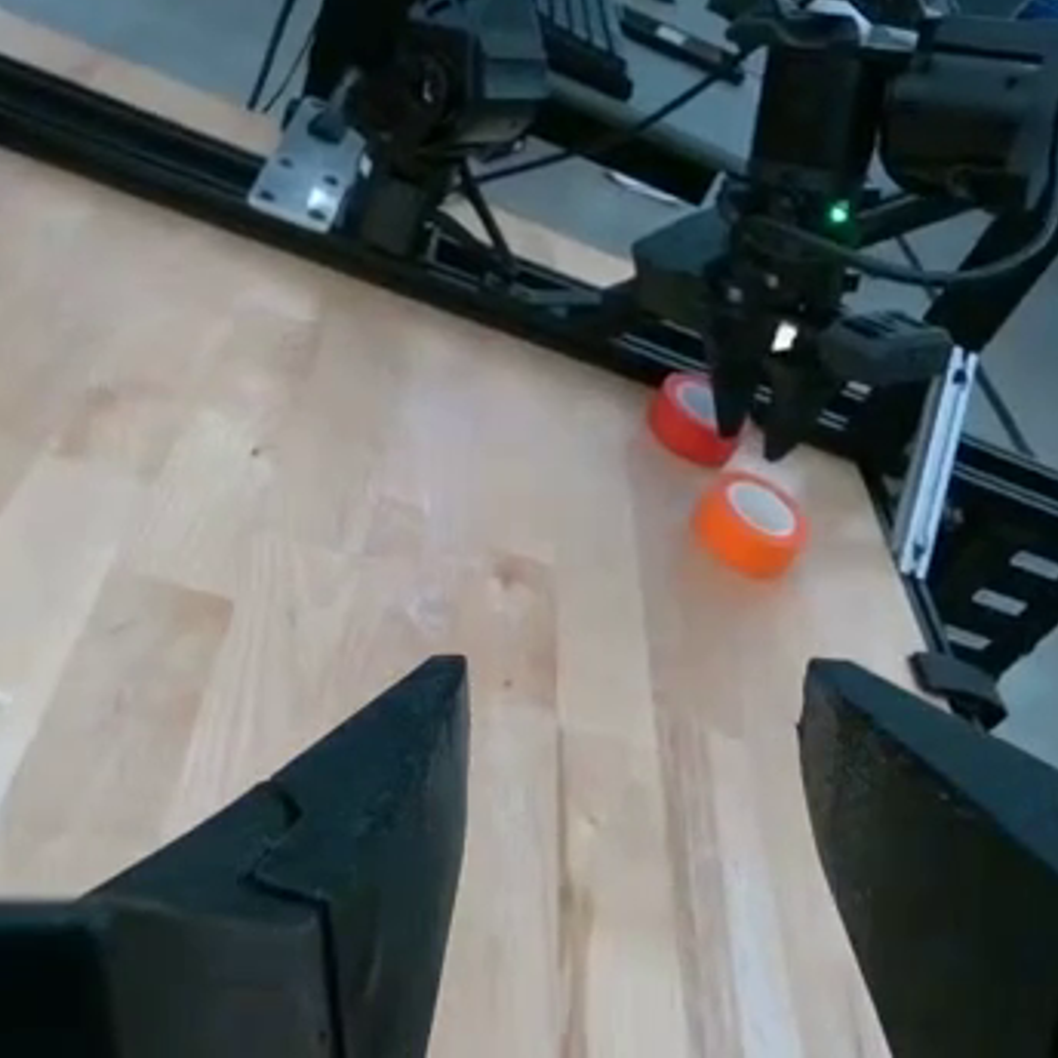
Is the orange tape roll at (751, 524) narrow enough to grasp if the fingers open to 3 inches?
Yes
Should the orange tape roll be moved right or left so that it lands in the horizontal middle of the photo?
Left
